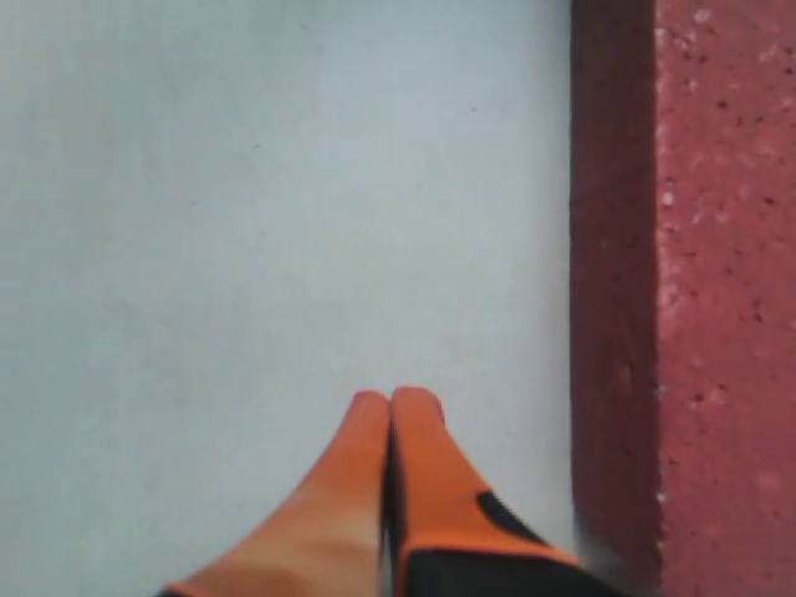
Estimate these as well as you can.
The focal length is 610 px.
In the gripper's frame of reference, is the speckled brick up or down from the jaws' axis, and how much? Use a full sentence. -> On the wrist cam picture, the speckled brick is away from where the fingers aim, vertically, by 6.4 cm up.
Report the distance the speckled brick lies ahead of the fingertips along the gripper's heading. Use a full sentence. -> The remaining forward travel before the fingers are even with the speckled brick is 2.0 cm.
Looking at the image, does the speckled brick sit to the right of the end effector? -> Yes.
